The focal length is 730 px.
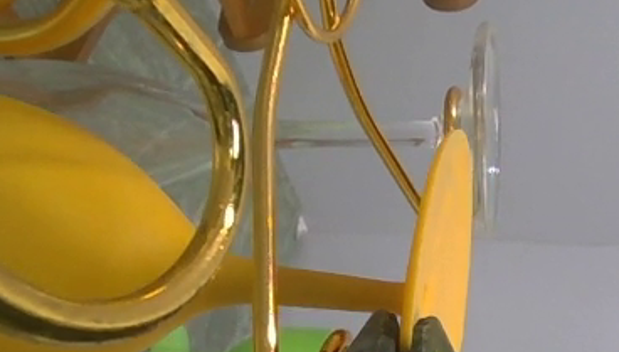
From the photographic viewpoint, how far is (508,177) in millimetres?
910

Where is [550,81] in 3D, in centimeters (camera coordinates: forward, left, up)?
(76.8, -26.2, 10.3)

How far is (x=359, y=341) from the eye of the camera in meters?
0.13

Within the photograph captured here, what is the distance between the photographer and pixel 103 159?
6.56 inches

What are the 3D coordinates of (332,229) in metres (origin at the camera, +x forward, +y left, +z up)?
(1.102, -0.038, -0.082)

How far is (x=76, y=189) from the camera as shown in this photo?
157 mm

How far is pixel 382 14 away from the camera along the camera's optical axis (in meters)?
0.76

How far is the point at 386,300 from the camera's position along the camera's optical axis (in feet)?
0.50

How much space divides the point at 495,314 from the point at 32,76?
2.138 feet

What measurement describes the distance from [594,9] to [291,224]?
0.52m

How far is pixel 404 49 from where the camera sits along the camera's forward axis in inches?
31.04

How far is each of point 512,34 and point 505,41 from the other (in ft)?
0.04

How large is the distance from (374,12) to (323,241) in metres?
0.43

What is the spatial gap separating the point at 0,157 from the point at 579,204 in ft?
2.85

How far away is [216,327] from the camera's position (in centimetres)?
81.9

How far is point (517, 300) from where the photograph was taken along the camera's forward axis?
0.96 metres

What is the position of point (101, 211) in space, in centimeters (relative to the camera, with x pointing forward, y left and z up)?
(15.7, 4.1, -0.8)
